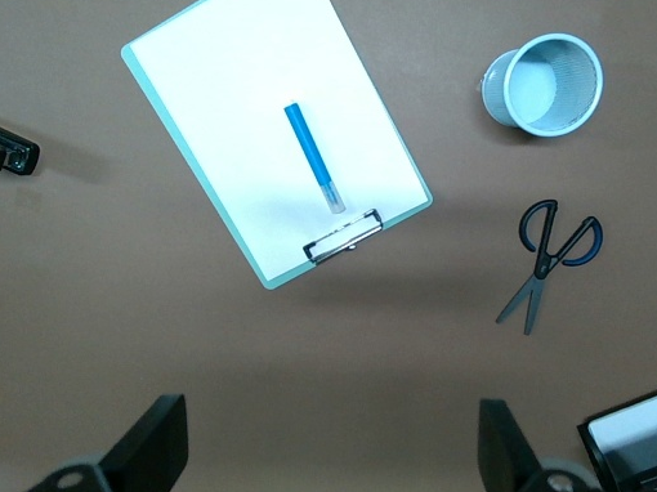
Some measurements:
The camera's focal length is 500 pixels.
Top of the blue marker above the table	1.7 centimetres
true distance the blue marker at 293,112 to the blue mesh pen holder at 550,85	27.7 centimetres
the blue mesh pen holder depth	53.2 centimetres
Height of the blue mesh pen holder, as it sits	9.7 centimetres
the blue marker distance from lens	52.9 centimetres
